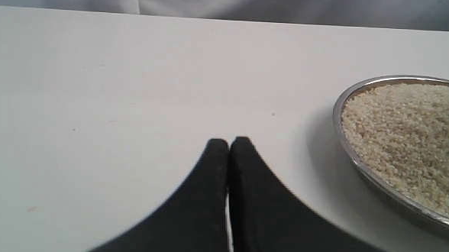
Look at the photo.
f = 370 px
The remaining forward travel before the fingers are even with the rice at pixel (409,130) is 9.0 inches.
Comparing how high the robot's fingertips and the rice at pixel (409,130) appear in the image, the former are lower.
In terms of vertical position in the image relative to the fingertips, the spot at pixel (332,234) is further down.
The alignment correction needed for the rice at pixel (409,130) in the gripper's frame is 7.0 inches right and 4.1 inches down.
